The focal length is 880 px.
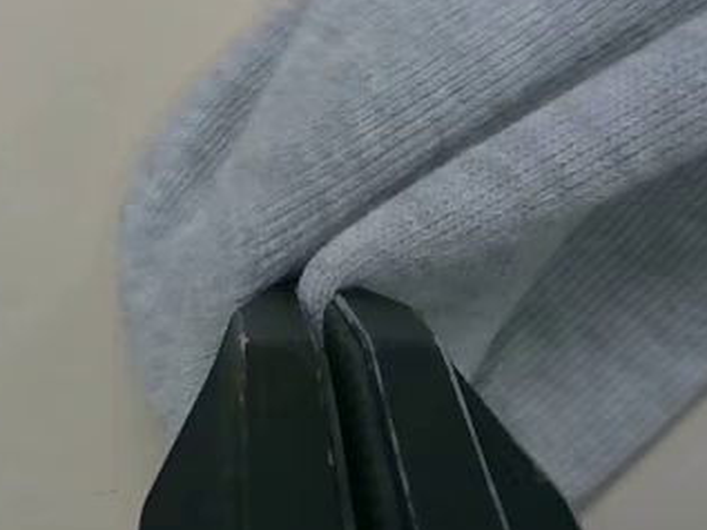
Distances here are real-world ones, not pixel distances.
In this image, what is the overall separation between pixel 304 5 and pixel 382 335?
4.9cm

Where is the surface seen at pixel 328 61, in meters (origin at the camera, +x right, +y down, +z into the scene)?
(-0.003, -0.022, 0.097)

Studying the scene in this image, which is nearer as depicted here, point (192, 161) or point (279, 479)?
point (279, 479)

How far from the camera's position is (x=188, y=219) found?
102 mm

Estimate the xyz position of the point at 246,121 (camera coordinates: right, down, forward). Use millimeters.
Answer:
(-13, -17, 105)

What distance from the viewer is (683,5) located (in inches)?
3.65

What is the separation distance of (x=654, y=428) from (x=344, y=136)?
0.046m

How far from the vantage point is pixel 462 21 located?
0.094m

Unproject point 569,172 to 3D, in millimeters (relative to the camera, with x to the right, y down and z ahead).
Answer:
(20, -9, 87)

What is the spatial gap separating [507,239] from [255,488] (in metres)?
0.040

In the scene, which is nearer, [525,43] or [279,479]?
[279,479]

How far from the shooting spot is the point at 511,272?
95 millimetres

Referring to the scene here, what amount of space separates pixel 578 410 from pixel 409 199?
3.2 cm

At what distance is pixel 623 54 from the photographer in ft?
0.304

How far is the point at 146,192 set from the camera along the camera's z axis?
110 mm

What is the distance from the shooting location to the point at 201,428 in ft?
0.225

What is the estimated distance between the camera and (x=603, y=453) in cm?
10.1

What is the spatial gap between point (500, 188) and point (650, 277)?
24mm

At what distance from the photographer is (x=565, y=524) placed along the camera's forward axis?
64 mm

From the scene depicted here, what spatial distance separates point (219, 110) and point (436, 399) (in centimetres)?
5.3

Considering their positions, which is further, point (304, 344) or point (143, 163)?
point (143, 163)
